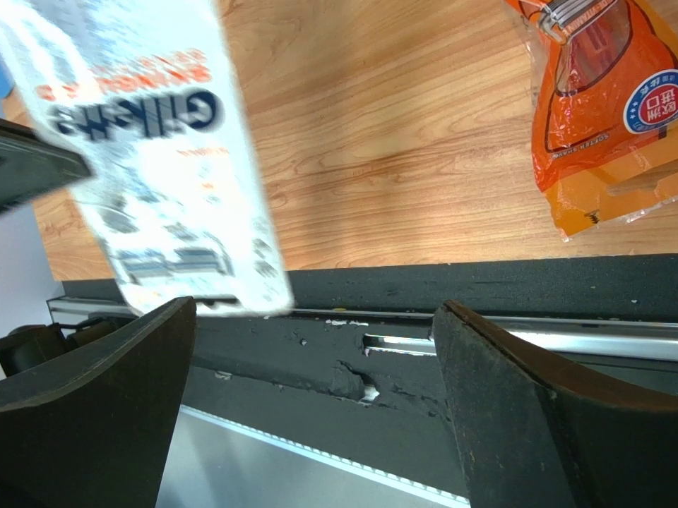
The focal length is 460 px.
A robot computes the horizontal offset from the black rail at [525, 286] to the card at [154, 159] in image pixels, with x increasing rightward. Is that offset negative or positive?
negative
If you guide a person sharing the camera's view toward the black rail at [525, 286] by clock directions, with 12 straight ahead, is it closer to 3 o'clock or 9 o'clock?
3 o'clock
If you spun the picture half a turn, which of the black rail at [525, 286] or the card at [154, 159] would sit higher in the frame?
the black rail
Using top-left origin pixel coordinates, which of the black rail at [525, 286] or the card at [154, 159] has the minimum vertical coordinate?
the card
